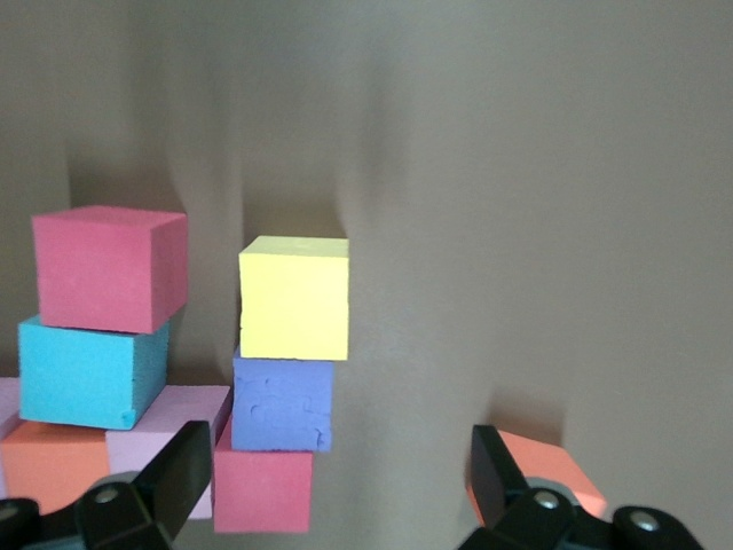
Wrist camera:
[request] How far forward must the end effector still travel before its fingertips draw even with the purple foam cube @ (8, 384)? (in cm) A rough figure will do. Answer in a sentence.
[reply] Projected onto the approach axis, the distance from the fingertips to the purple foam cube @ (8, 384) comes to 13 cm.
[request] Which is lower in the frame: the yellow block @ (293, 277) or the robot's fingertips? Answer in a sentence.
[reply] The robot's fingertips are lower in the frame.
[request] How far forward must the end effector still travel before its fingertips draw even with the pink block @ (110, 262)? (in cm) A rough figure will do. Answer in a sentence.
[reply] Projected onto the approach axis, the distance from the fingertips to the pink block @ (110, 262) comes to 7 cm.
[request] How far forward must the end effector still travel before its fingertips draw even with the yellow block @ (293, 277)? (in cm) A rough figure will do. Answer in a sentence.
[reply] Projected onto the approach axis, the distance from the fingertips to the yellow block @ (293, 277) comes to 7 cm.
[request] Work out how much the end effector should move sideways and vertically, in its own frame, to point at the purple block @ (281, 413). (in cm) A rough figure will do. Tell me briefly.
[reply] It's 4 cm to the left and 3 cm down.
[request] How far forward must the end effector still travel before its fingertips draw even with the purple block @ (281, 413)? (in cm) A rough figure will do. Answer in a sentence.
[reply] Projected onto the approach axis, the distance from the fingertips to the purple block @ (281, 413) comes to 10 cm.
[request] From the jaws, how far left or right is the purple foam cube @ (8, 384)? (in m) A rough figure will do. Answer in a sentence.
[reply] The side-to-side move that centers the gripper on the purple foam cube @ (8, 384) is 0.23 m to the left.
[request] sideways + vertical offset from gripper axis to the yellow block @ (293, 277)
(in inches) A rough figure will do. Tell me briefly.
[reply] Go 1 in to the left and 2 in up.
